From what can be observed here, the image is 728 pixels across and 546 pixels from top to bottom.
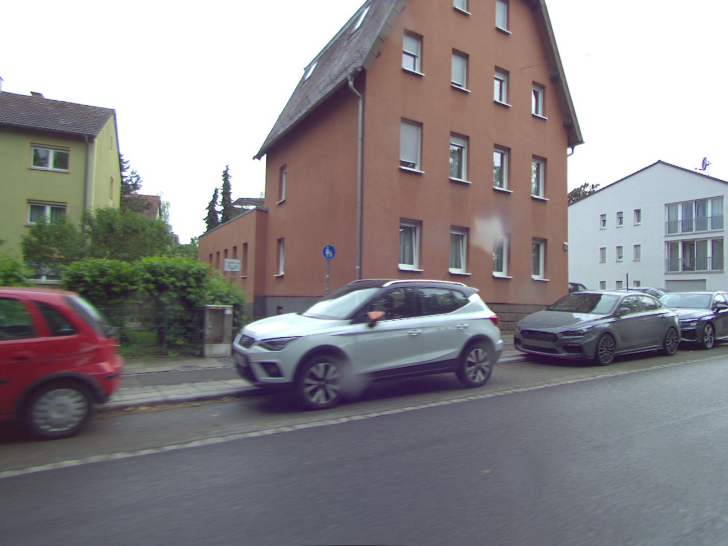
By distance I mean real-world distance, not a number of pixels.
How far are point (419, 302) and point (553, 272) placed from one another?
42.8ft

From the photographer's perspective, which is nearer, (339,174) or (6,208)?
(339,174)

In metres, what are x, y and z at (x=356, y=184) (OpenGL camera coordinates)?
(-0.24, 2.45, -12.95)

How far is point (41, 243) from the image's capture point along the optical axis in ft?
72.8

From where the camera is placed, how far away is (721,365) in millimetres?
8514

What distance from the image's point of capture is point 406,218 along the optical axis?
13.9 metres

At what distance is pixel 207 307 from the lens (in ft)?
33.8

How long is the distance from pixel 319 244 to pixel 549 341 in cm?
652

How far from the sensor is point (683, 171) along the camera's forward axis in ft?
109

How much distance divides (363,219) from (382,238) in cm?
84

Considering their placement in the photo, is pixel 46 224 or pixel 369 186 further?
pixel 46 224

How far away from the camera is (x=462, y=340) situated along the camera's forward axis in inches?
261

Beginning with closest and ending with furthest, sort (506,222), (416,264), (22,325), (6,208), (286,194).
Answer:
(22,325)
(416,264)
(506,222)
(286,194)
(6,208)

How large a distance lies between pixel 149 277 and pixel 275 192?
9.44m

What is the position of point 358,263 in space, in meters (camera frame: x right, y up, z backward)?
(-0.16, 0.27, -12.84)

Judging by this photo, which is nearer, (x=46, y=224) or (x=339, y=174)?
(x=339, y=174)

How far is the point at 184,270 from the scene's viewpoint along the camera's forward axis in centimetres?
1143

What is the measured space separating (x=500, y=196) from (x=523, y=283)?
3150 mm

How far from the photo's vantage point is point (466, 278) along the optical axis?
49.3 ft

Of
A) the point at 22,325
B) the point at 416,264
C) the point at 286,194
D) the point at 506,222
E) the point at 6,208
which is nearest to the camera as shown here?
the point at 22,325

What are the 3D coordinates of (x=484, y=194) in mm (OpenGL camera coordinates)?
(4160, 2584, -15527)

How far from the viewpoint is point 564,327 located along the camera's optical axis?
874 cm

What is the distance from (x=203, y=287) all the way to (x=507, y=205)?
417 inches
